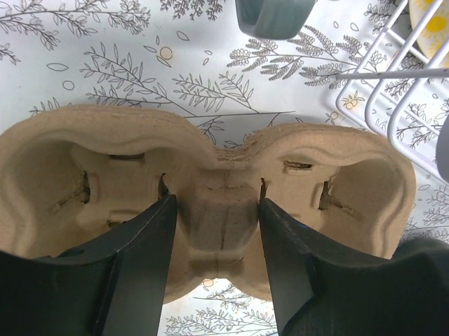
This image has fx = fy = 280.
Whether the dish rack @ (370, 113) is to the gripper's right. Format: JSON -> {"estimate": true}
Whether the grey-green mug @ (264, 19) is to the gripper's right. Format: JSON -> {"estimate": true}
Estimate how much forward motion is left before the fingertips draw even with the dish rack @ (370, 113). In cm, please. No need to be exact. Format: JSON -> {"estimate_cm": 3}
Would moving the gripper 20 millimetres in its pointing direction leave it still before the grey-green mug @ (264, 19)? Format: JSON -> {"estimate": false}
